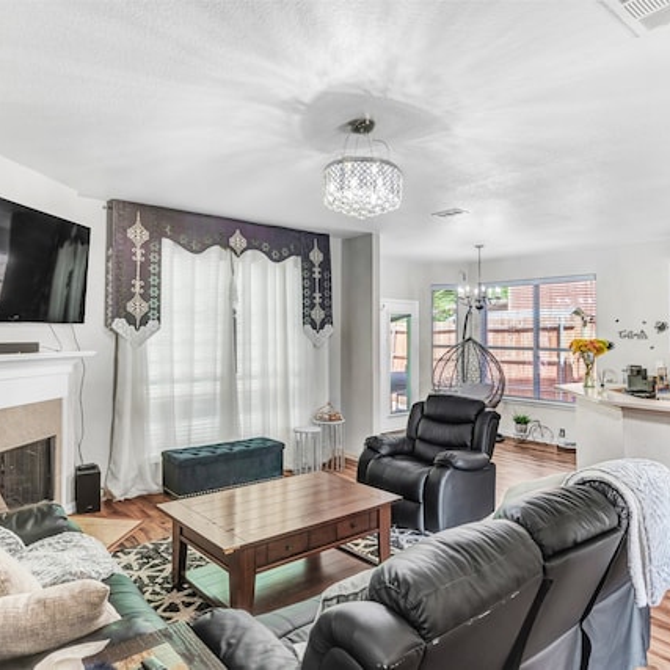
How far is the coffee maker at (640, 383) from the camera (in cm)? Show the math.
Edges: (640, 365), (640, 397)
Actual span ≈ 26.2 cm
Apparent span = 397 - 365 = 32 px
Focal length ≈ 500 px
Depth = focal length · actual span / apparent span = 500 · 26.2 / 32 = 409.4 cm
